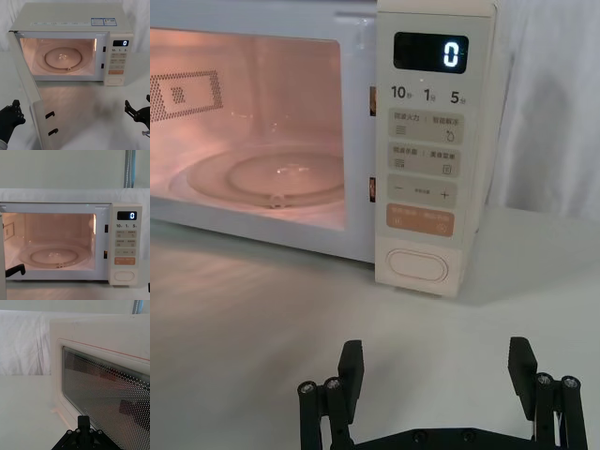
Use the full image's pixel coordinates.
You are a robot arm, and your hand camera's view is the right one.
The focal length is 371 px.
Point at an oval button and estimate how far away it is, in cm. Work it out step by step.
Pixel: (417, 267)
Opposite edges: (386, 259), (447, 270)
Apparent size = sqrt((447 - 386)^2 + (270 - 259)^2) = 62 px
Physical size: about 5.7 cm
Depth = focal length * physical size / apparent size = 371 * 5.7 / 62 = 34.1 cm
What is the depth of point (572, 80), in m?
0.549
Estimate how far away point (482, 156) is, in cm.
32.1
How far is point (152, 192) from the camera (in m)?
0.429
